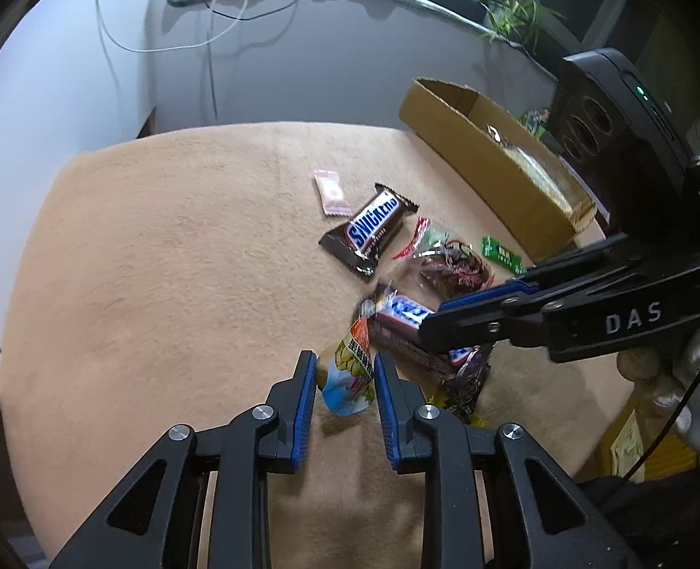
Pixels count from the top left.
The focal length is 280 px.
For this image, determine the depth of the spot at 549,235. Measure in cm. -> approximately 21.4 cm
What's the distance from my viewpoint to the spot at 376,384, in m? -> approximately 0.103 m
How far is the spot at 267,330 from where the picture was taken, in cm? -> approximately 14.8 cm
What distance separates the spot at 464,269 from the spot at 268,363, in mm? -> approximately 132 mm
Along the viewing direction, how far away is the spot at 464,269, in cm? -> approximately 17.1 cm
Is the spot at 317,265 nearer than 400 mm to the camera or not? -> yes
